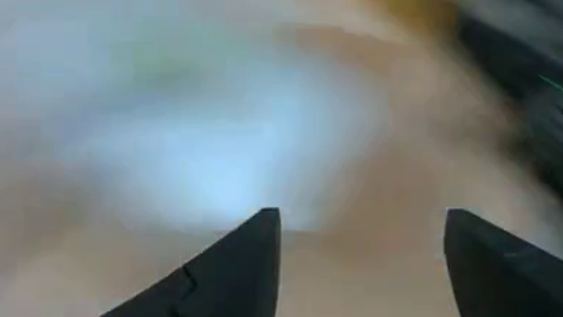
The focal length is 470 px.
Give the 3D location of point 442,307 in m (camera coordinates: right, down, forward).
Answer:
(0.127, 0.117, 0.361)

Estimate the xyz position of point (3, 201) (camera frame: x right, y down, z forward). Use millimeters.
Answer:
(-129, 20, 231)

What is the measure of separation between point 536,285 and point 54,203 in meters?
0.231

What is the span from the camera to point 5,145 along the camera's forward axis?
0.241 meters

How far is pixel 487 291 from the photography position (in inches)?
3.21

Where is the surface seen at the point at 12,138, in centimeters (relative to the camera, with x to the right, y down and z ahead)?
(-13.3, -1.0, 24.4)

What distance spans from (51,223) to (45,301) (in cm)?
3.7

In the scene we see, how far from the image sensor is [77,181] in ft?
0.832

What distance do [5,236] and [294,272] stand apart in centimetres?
16.0

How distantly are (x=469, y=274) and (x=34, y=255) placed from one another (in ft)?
0.679

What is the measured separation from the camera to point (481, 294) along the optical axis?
0.084 meters

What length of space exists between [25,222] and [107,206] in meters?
0.039

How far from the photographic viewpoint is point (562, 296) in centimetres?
6.3

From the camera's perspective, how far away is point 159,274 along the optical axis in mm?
258

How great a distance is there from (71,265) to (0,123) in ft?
0.261

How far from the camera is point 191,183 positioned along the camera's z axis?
0.952ft

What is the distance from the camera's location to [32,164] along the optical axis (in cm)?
24.5

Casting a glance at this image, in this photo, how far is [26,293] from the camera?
0.221 m
